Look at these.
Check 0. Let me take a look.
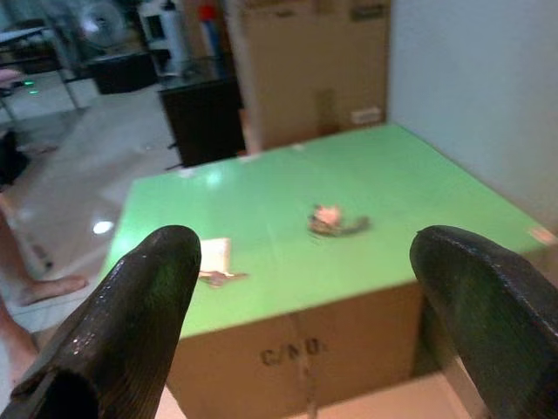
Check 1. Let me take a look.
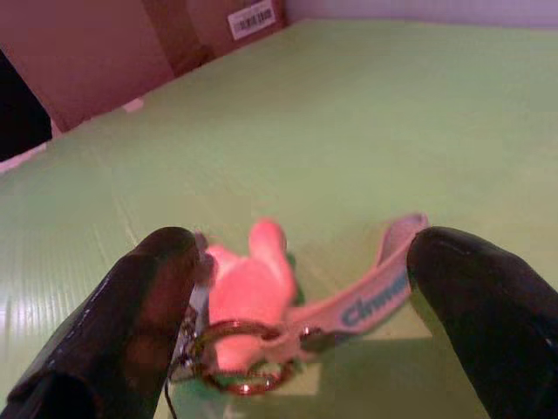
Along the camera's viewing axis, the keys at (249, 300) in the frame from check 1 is 10.2 cm out.
